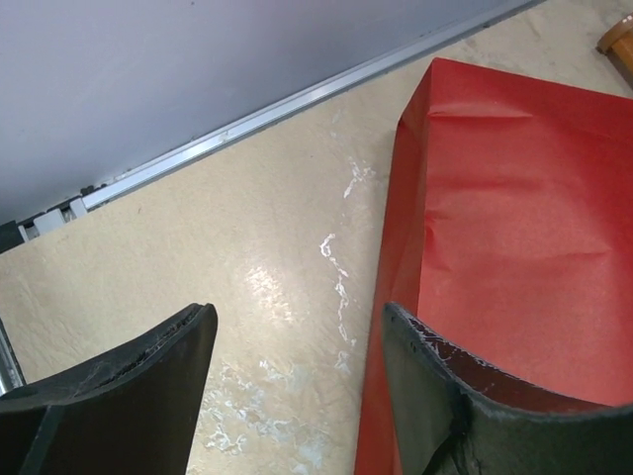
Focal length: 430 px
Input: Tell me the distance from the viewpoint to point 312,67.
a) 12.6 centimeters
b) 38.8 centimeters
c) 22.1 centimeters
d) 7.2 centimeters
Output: b
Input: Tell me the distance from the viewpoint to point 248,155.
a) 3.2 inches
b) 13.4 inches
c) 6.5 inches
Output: b
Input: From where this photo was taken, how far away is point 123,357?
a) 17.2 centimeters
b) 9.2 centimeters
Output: b
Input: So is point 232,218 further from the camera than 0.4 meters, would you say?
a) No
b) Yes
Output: a
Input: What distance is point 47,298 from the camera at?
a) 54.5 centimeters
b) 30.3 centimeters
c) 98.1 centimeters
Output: b
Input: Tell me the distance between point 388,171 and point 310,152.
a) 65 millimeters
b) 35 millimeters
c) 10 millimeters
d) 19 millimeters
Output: a
